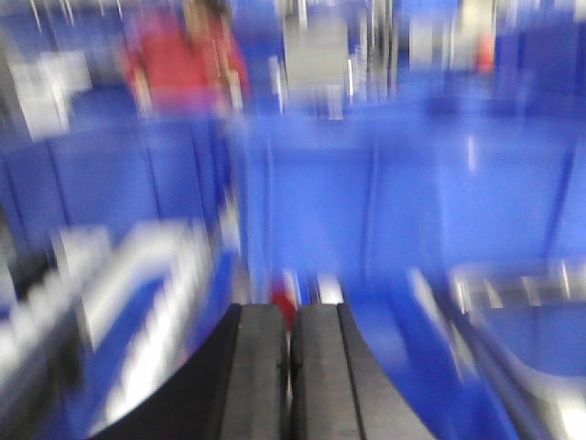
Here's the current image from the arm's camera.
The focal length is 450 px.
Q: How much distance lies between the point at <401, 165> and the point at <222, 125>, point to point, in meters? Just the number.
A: 0.340
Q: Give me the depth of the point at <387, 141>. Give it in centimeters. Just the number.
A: 45.0
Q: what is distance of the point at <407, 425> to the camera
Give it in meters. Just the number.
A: 0.070
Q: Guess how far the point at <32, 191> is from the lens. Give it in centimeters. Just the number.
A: 69.4
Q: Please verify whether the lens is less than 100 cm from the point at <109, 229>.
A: Yes.
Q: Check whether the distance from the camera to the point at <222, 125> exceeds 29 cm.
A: Yes.
